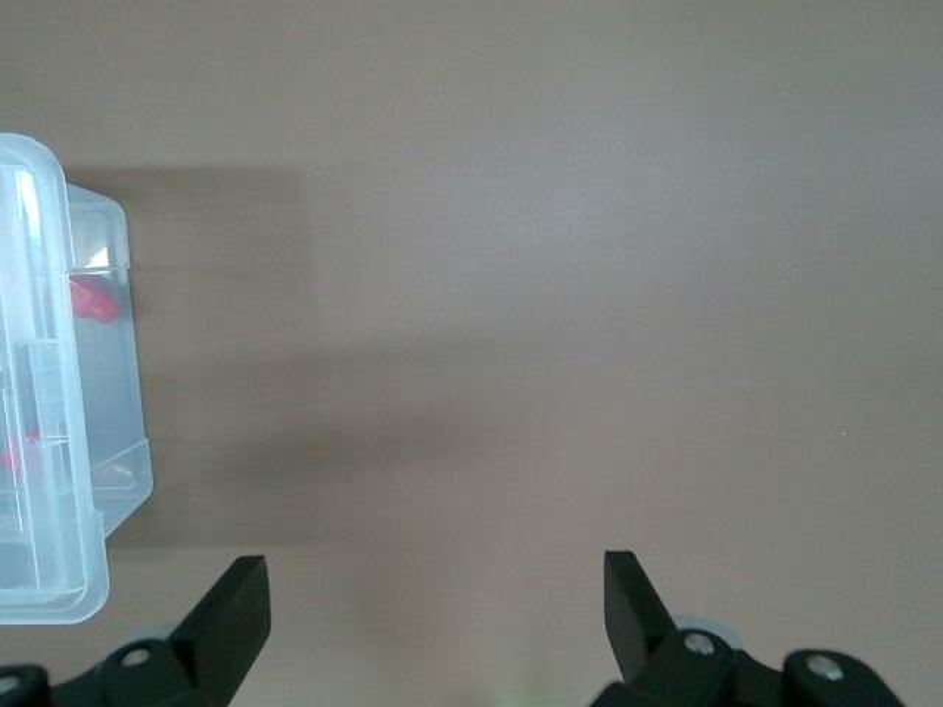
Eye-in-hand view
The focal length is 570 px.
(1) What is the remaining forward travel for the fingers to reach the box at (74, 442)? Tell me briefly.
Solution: Close to 30.6 centimeters.
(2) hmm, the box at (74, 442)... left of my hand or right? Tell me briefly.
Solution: Left, I think.
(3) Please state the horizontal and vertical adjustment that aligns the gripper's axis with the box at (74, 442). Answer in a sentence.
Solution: It's 32.0 centimeters left and 4.8 centimeters down in the gripper's frame.
